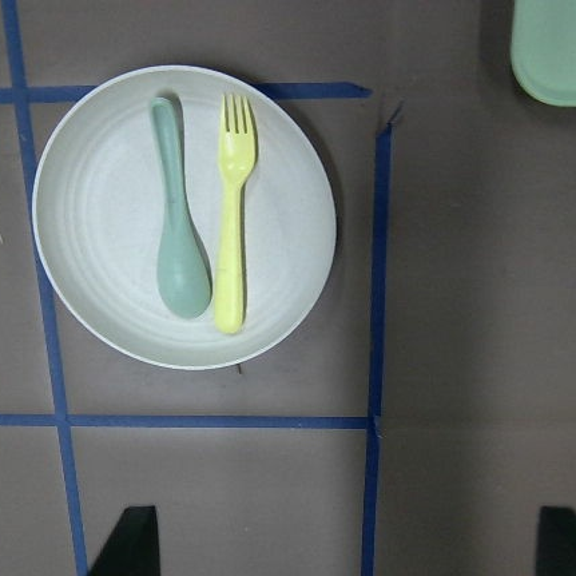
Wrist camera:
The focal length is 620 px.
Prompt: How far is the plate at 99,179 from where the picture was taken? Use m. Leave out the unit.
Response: 0.427

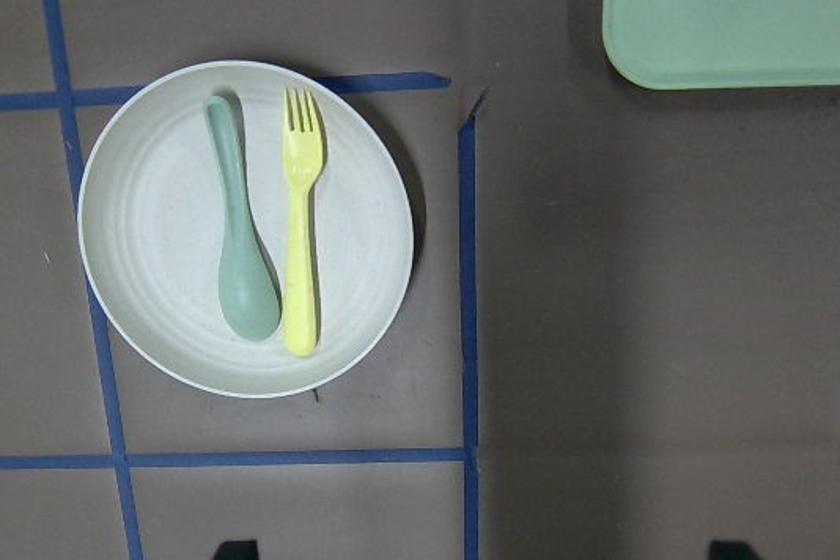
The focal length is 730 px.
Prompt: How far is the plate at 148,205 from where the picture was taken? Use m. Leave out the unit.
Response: 0.454

